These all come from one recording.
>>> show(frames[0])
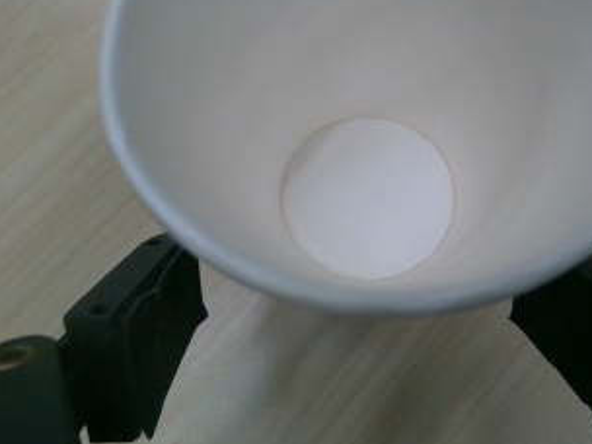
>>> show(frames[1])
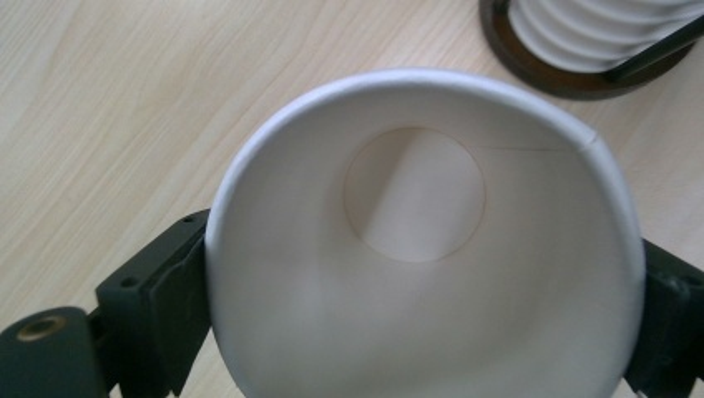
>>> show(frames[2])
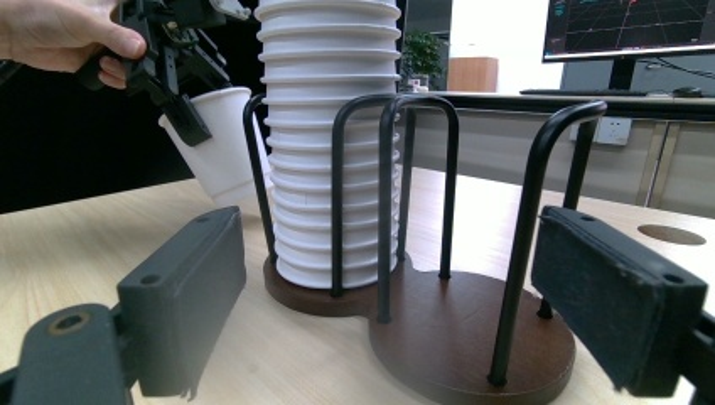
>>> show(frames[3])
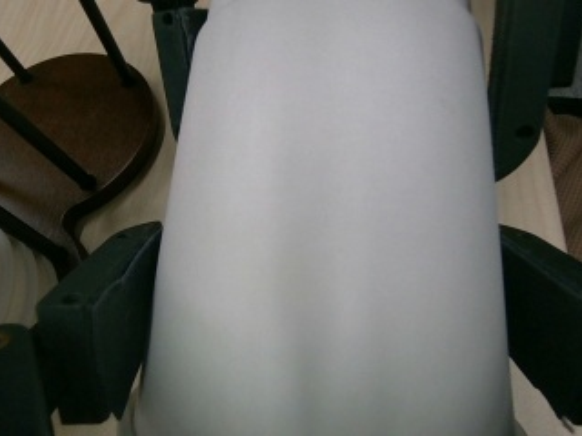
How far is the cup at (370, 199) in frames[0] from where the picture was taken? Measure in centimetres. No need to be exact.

about 14 centimetres

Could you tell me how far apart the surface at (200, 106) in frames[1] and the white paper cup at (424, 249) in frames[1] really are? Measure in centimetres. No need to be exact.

about 15 centimetres

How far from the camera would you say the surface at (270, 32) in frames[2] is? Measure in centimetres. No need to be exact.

about 20 centimetres

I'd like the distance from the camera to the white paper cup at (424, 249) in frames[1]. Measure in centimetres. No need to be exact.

about 13 centimetres

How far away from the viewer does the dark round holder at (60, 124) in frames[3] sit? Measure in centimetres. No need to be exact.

about 21 centimetres

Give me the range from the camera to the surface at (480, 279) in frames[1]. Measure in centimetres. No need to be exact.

about 10 centimetres

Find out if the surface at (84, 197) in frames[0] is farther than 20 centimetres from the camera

no

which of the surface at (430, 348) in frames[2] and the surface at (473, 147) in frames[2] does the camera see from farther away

the surface at (473, 147) in frames[2]

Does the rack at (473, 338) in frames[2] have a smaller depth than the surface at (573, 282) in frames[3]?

no

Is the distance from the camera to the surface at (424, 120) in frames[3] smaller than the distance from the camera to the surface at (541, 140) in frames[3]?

yes

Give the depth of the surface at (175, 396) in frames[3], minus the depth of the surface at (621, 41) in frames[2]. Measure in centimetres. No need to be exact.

-139 centimetres

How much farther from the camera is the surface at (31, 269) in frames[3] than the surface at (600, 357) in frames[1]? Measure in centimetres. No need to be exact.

9 centimetres

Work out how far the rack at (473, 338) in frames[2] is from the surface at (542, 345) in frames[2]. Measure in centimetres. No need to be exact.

about 3 centimetres

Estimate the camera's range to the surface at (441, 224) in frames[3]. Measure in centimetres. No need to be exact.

about 6 centimetres

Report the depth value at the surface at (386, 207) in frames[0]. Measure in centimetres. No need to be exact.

about 14 centimetres

